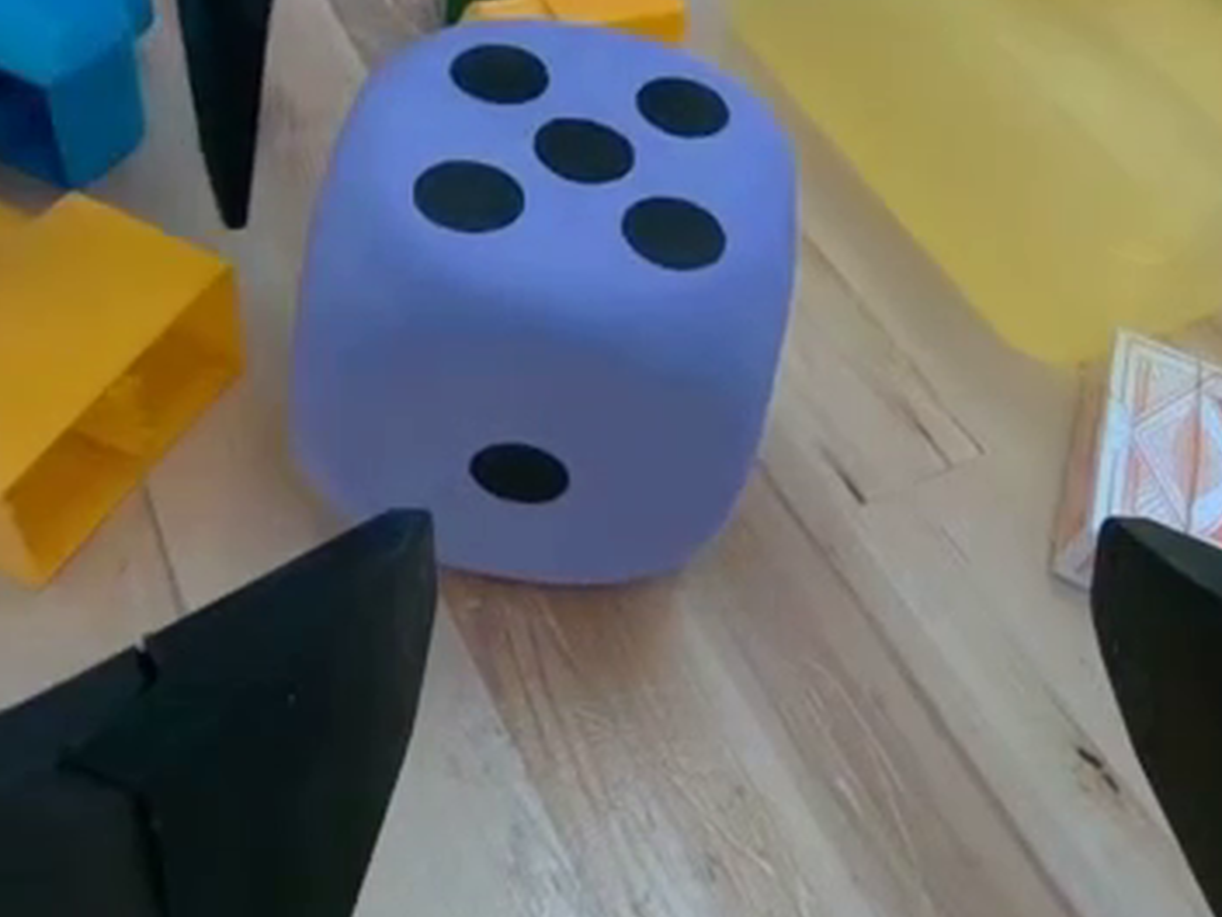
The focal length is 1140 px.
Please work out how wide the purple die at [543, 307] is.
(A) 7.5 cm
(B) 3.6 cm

(A) 7.5 cm

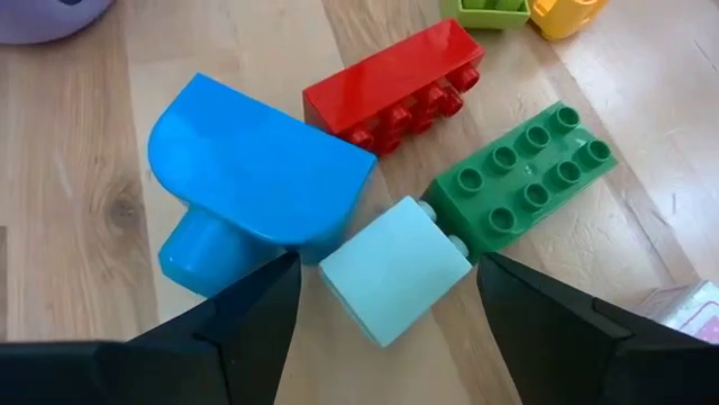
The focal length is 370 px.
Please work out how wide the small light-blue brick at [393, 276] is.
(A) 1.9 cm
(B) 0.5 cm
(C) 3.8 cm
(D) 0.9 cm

(C) 3.8 cm

